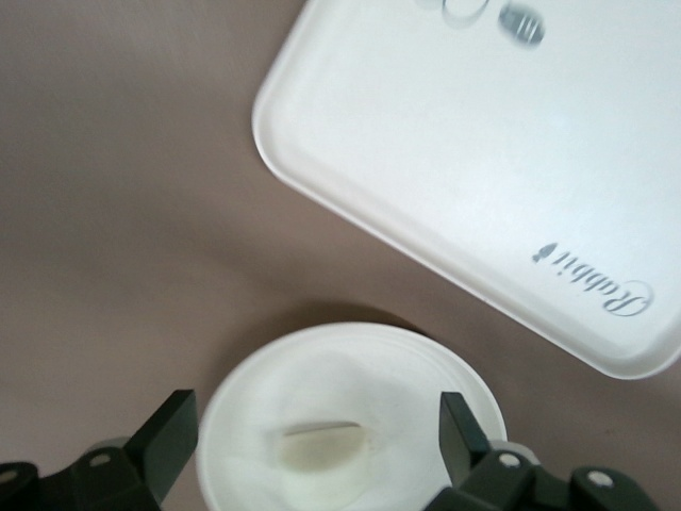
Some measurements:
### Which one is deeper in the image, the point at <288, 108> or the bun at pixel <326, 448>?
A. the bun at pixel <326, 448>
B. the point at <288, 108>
A

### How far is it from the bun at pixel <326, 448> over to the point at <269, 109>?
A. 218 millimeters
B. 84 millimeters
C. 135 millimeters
A

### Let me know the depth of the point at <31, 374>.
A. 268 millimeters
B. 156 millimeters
A

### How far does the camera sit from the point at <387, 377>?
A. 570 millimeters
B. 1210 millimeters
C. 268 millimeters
C

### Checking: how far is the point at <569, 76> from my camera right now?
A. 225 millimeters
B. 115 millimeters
A

